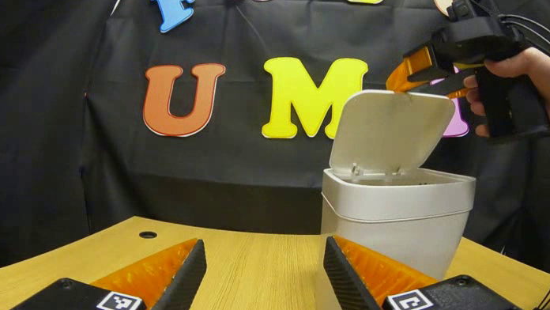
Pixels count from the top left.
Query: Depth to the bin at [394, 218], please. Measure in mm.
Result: 257 mm.
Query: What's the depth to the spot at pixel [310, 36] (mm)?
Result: 837 mm.
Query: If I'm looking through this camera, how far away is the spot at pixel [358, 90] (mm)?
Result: 831 mm.
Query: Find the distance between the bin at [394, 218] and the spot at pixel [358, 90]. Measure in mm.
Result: 686 mm.
